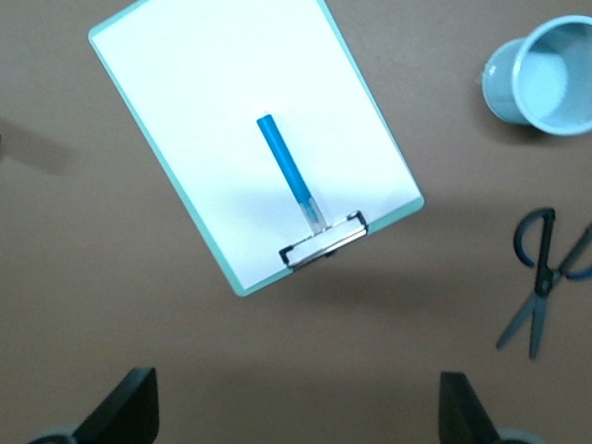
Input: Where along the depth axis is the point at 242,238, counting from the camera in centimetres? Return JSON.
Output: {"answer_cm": 51.1}
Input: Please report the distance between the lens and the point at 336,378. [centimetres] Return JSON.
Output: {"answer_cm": 53.2}
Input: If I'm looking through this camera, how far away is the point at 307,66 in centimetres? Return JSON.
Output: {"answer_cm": 46.6}
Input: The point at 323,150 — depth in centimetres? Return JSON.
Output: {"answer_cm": 48.1}
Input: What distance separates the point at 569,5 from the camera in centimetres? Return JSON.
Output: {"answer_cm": 42.5}
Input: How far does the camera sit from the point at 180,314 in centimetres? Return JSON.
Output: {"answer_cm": 53.9}
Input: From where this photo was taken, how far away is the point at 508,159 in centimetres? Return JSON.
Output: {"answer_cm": 46.1}
